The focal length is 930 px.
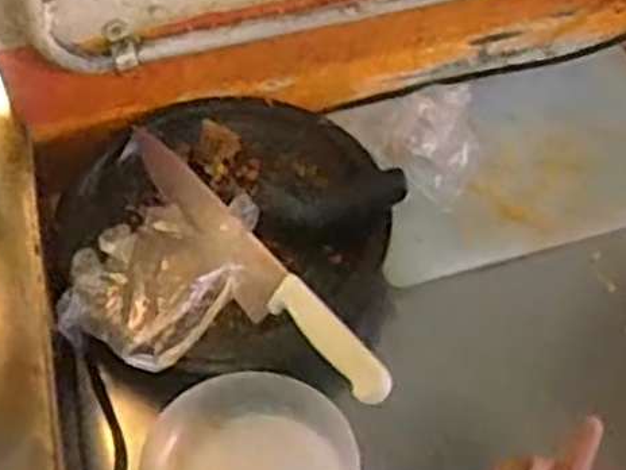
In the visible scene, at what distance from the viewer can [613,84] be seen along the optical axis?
0.949 metres

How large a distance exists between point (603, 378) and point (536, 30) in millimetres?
365

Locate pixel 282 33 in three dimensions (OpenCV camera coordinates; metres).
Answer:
(-0.028, -0.189, 0.864)

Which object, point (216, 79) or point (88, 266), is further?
point (216, 79)

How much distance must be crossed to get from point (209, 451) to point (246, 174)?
0.950 feet

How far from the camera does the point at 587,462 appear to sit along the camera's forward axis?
1.742 feet

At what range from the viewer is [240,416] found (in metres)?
0.716

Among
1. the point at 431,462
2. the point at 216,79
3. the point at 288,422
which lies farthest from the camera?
the point at 216,79

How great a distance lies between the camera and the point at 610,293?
853 millimetres

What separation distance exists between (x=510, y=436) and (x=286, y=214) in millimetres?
268

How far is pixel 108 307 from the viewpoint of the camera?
2.365ft

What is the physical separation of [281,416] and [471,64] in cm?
45.3

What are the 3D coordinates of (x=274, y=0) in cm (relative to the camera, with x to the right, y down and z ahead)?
(-3.5, -21.6, 84.6)

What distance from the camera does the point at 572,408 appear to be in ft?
2.726

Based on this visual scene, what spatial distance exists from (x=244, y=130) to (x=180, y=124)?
0.205 ft

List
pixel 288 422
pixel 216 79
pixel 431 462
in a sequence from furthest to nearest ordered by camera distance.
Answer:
1. pixel 216 79
2. pixel 431 462
3. pixel 288 422

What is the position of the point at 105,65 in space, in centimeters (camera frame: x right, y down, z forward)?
(-18.9, -15.5, 82.9)

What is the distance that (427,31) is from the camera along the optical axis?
926mm

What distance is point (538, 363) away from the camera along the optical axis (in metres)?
0.838

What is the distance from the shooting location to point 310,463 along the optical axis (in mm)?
700

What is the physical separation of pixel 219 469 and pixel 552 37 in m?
0.582

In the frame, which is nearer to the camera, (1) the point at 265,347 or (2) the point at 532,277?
(1) the point at 265,347
